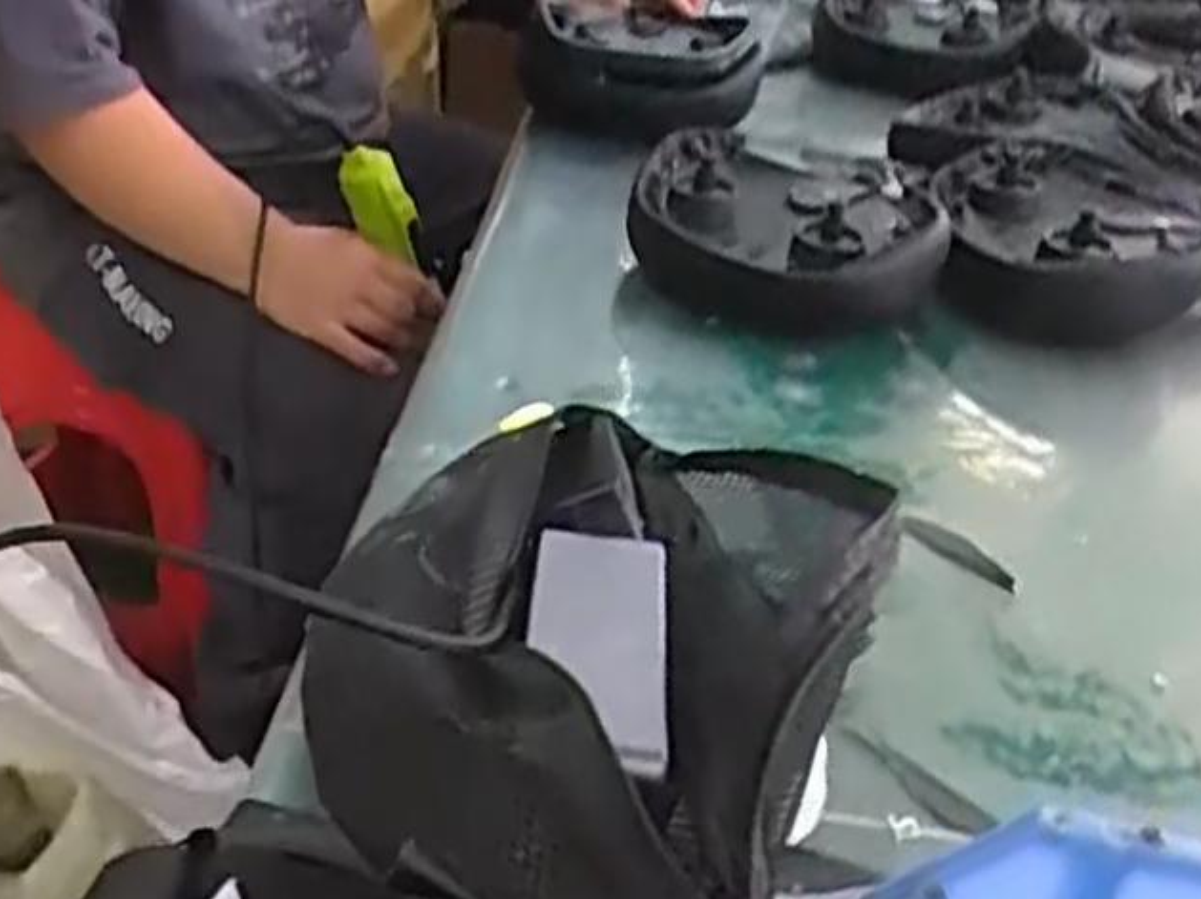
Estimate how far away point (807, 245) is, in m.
0.853
